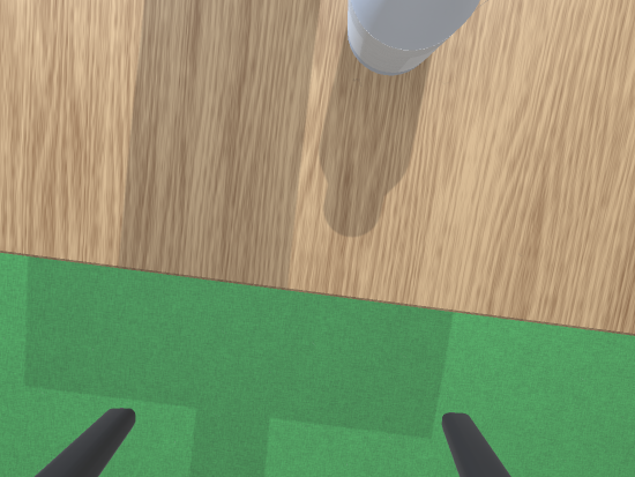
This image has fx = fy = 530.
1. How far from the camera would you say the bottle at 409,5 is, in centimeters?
Approximately 16.9 cm
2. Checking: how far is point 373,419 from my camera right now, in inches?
Approximately 44.4 in
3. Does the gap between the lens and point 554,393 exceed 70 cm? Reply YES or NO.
YES
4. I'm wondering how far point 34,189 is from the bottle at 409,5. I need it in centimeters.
Approximately 25.0 cm
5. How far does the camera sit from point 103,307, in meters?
Approximately 1.108 m
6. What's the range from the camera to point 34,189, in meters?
Approximately 0.317 m
